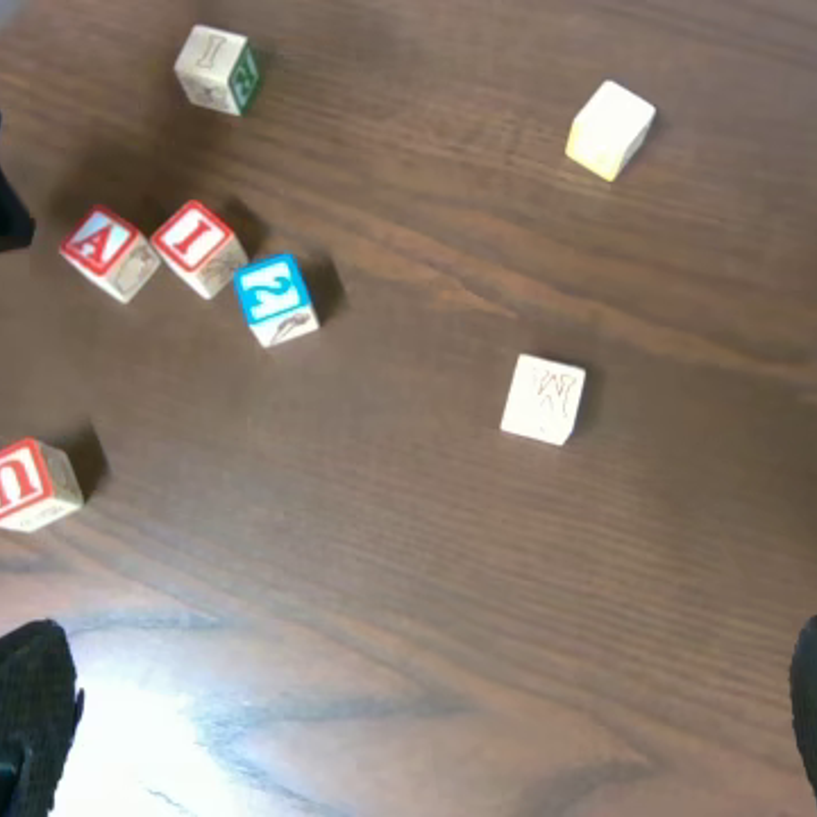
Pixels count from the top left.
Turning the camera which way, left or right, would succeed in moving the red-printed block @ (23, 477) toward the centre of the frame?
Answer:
Left
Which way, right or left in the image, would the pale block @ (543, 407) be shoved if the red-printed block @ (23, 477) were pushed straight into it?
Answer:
Right
